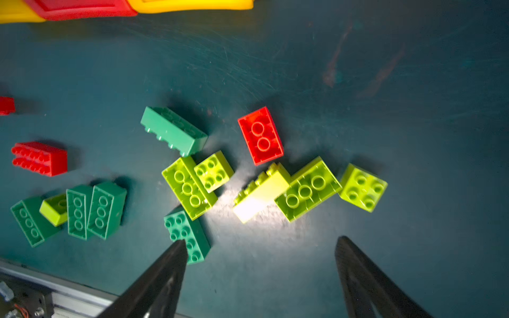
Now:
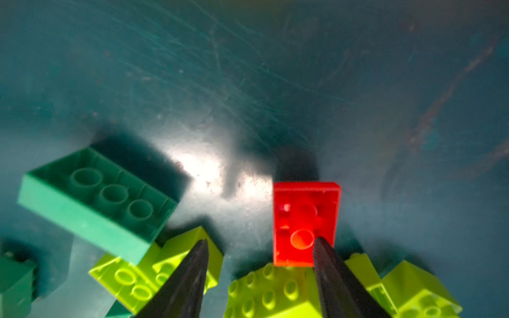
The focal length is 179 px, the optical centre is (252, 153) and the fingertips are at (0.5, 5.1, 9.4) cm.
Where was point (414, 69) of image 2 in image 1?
[317, 42]
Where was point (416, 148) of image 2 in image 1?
[331, 82]
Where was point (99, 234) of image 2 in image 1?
[172, 136]
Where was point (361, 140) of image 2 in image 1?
[300, 83]
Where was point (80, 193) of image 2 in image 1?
[167, 118]
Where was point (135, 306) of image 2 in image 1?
[182, 200]
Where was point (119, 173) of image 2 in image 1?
[180, 119]
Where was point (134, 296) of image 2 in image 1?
[183, 192]
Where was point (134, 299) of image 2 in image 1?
[183, 194]
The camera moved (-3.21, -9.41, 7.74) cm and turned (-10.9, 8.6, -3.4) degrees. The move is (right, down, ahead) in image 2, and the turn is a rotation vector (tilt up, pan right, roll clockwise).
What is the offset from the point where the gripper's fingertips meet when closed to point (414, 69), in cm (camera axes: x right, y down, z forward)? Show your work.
Same point in image 1: (317, 42)
Lens distortion: small
Without the rotation = (317, 42) rotated by (10.9, -8.6, 3.4) degrees = (303, -1)
Parallax in x = 303 - 414 = -111 px
Pixels from centre = 303 - 252 = 51 px
Depth = (focal length * move right - pixels from centre * move ahead) / parallax = (179 * (-3.21) - 51 * 7.74) / (-111) = (-574.59 - 394.74) / (-111) = -969.33 / (-111) = 8.7 cm
Right of the camera ≈ 7.9 cm
Down from the camera ≈ -3.8 cm
Offset = (right, down, depth) - fingertips = (7.9, -3.8, 8.7) - (0.5, 5.1, 9.4) = (7.4, -8.9, -0.7) cm
Between the fingers? no
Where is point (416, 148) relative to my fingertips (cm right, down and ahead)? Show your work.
Same point in image 1: (331, 82)
Lens distortion: small
Without the rotation = (331, 82) rotated by (10.9, -8.6, 3.4) degrees = (312, 49)
Parallax in x = 312 - 416 = -104 px
Pixels from centre = 312 - 252 = 60 px
Depth = (focal length * move right - pixels from centre * move ahead) / parallax = (179 * (-3.21) - 60 * 7.74) / (-104) = (-574.59 - 464.4) / (-104) = -1038.99 / (-104) = 10.0 cm
Right of the camera = (x - centre x) * depth / focal length = (416 - 252) * 10.0 / 179 = 9.2 cm
Down from the camera = (y - centre y) * depth / focal length = (148 - 153) * 10.0 / 179 = -0.3 cm
Offset = (right, down, depth) - fingertips = (9.2, -0.3, 10.0) - (0.5, 5.1, 9.4) = (8.7, -5.4, 0.6) cm
Between the fingers? no
